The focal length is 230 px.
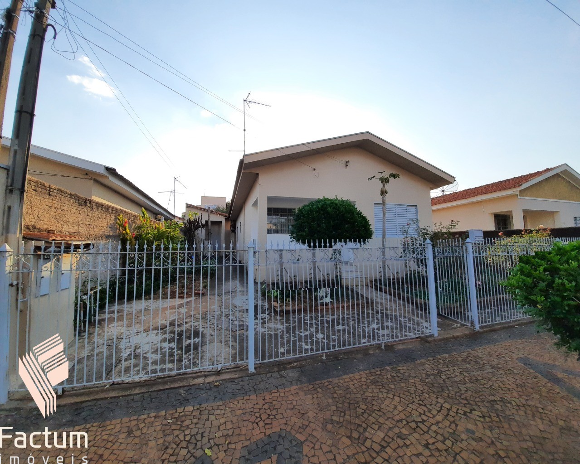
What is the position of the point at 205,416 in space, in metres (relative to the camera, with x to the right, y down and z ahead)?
(-0.95, 2.08, 2.59)

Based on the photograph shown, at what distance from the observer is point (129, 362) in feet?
12.2

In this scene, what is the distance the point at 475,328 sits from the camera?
15.9ft

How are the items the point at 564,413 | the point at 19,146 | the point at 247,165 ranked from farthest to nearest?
the point at 247,165 → the point at 19,146 → the point at 564,413

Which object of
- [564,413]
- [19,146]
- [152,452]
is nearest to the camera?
[152,452]

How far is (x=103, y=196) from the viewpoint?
9.92m

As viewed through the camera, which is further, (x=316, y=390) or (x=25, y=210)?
(x=25, y=210)

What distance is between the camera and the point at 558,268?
8.45 feet

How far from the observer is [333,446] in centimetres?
221

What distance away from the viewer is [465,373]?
11.1ft

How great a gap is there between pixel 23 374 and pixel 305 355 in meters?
3.85

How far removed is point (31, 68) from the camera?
3.37m

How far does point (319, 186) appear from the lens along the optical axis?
8.76 metres

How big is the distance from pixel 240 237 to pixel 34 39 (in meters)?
12.3

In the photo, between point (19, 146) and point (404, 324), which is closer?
point (19, 146)

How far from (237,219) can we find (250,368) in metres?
14.8

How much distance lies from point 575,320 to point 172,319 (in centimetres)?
670

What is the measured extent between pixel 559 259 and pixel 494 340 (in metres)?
2.69

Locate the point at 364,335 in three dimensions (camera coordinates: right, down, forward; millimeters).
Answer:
(1520, 2114, 4676)

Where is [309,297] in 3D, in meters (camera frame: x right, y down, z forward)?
(0.55, 1.81, 6.30)

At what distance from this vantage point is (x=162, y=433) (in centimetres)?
237

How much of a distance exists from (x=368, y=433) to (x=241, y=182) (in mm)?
8409

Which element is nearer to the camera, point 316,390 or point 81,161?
point 316,390
